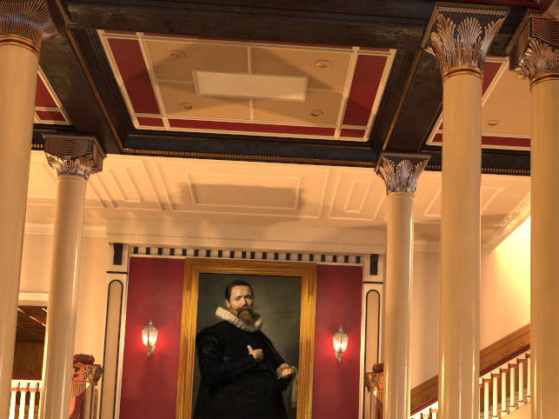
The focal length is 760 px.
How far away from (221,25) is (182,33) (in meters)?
0.42

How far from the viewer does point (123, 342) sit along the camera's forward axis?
14.3 meters

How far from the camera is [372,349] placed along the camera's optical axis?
1422 centimetres

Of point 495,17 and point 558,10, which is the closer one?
point 558,10

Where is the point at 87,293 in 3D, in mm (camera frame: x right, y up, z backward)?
(-3683, -1625, -14839)

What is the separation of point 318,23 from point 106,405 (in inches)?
351

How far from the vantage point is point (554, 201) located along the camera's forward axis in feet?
22.0

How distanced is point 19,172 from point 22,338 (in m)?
13.7

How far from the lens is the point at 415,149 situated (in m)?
10.0

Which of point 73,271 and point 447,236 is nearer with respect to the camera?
point 447,236

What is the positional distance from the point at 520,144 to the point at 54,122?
6.20 m

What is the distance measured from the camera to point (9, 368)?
6.30 m

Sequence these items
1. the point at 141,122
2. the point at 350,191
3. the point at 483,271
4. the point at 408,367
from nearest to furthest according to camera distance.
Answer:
1. the point at 408,367
2. the point at 141,122
3. the point at 350,191
4. the point at 483,271

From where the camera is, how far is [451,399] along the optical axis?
6.14m

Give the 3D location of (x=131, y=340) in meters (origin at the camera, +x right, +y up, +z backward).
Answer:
(-2.77, -2.45, -14.31)

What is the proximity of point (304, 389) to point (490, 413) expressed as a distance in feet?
11.5

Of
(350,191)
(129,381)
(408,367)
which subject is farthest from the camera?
(129,381)

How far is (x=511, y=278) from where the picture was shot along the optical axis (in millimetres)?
15072

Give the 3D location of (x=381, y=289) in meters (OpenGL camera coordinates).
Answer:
(1.97, -1.52, -14.61)

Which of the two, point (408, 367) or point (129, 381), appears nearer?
point (408, 367)

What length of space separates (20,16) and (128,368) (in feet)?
27.5

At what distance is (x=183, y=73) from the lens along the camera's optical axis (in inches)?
362

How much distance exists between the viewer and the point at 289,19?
7.50 metres
